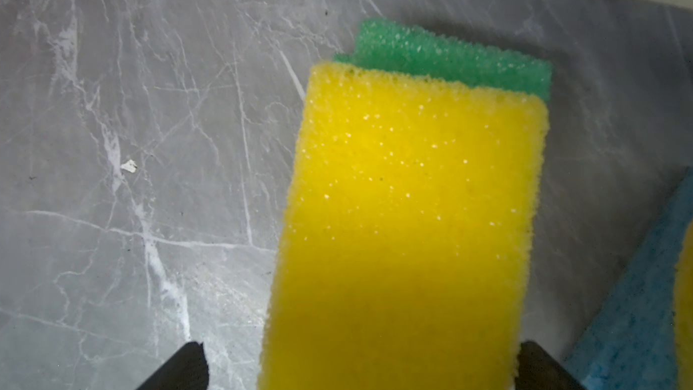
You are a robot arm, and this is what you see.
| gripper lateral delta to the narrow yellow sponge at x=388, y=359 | 7 millimetres to the right. |
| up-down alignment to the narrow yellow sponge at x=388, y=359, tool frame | 6 millimetres up. |
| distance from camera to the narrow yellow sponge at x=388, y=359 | 88 millimetres. |
